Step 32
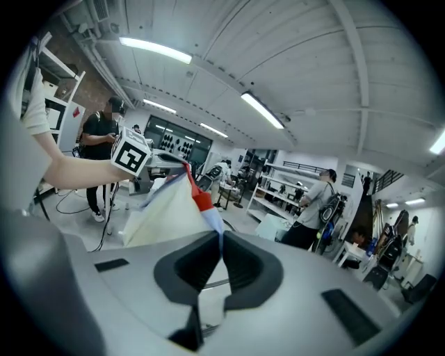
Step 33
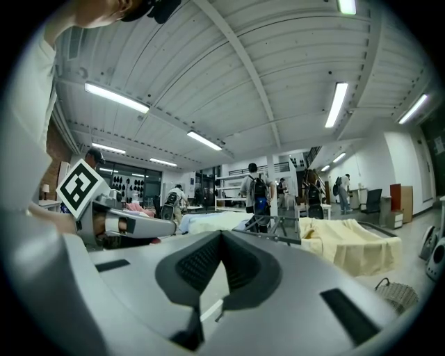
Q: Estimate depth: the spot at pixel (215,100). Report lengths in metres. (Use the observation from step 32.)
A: 2.42 metres
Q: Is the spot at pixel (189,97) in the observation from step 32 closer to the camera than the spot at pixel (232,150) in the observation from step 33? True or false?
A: True
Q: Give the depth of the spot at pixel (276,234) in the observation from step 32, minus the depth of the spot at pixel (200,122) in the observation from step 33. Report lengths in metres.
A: -1.01 metres
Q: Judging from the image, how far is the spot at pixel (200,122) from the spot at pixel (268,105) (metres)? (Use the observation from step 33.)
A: 1.61 metres
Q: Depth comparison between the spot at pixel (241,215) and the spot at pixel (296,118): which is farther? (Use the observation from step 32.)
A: The spot at pixel (241,215)
